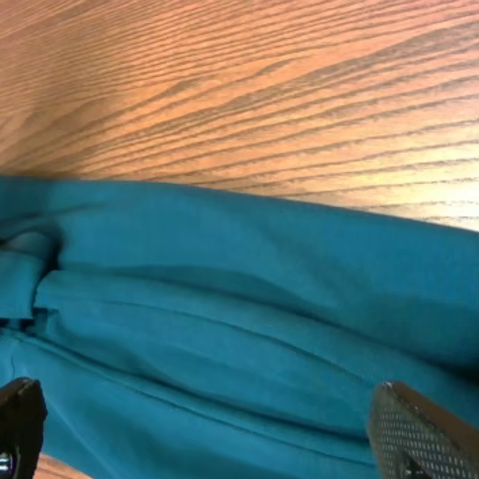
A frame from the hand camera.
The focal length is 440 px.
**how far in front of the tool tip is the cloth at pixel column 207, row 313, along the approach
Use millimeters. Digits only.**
146

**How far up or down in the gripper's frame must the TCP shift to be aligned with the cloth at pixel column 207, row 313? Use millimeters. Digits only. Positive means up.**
-74

